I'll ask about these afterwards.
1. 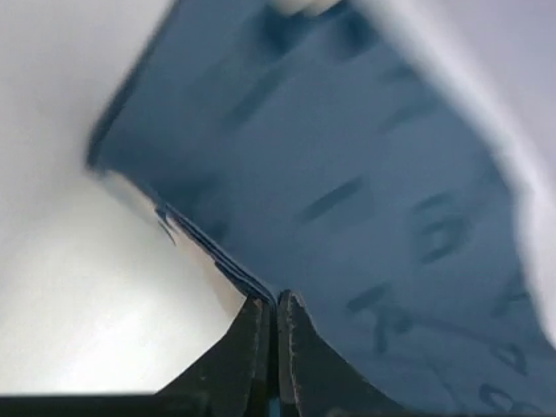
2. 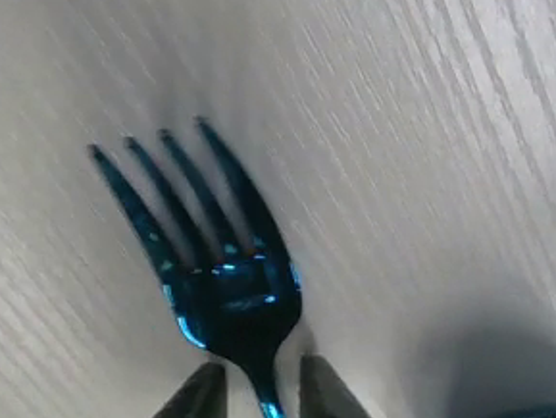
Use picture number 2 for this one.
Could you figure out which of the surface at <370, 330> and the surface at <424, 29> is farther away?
surface at <370, 330>
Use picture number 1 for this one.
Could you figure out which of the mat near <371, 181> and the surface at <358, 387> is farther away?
mat near <371, 181>
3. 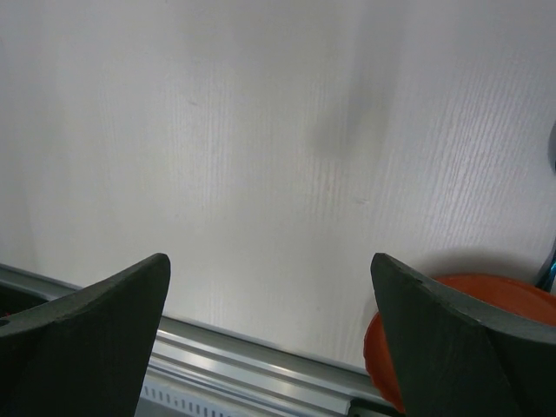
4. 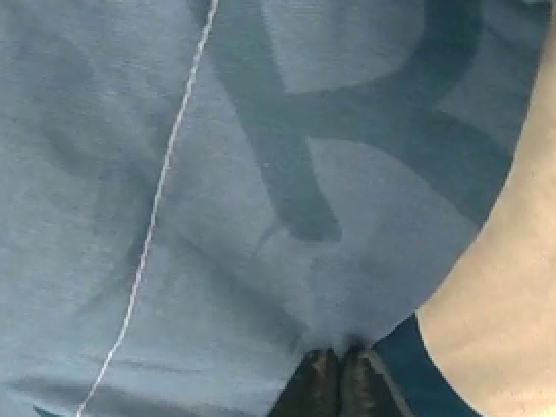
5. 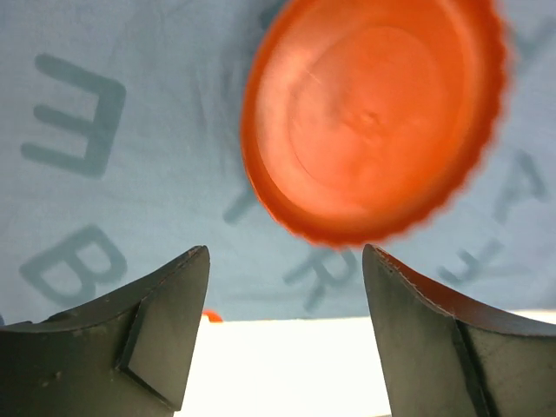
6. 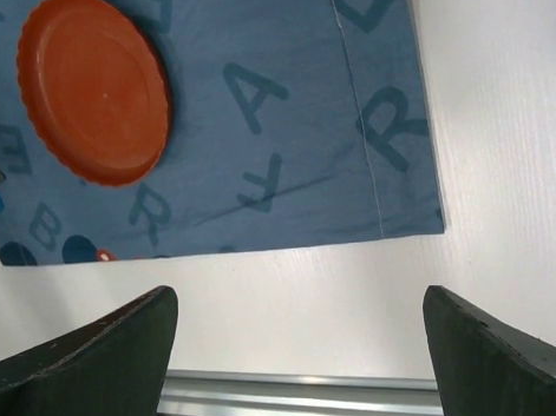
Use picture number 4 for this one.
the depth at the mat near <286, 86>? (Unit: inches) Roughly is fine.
5
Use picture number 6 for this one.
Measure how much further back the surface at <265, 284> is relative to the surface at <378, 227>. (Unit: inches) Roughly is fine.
3
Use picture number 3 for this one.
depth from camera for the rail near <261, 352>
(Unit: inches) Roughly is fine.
15
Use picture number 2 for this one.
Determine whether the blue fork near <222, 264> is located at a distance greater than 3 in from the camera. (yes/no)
Yes.
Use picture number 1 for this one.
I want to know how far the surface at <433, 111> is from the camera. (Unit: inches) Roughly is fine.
16
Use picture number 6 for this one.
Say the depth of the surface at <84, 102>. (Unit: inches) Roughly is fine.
19
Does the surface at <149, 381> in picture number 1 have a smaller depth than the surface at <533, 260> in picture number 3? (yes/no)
No.
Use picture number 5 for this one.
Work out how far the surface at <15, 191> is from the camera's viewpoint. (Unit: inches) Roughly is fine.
7
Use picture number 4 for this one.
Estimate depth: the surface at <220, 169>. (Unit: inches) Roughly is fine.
6
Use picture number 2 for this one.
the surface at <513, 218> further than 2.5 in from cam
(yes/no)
Yes.
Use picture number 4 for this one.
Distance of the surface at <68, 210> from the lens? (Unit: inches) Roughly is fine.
6
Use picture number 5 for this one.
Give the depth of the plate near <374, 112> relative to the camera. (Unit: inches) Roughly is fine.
9
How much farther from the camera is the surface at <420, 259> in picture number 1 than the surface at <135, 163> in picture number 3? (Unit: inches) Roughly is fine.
4
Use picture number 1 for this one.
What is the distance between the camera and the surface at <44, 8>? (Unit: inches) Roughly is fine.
10
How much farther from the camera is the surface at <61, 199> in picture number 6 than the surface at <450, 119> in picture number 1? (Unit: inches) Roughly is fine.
5
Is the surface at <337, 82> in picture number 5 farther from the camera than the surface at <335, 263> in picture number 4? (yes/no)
Yes.
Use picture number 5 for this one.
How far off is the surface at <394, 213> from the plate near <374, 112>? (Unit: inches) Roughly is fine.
3
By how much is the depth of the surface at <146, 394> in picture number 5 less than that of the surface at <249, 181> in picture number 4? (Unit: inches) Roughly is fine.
2
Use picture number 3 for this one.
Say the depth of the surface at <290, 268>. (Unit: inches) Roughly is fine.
13
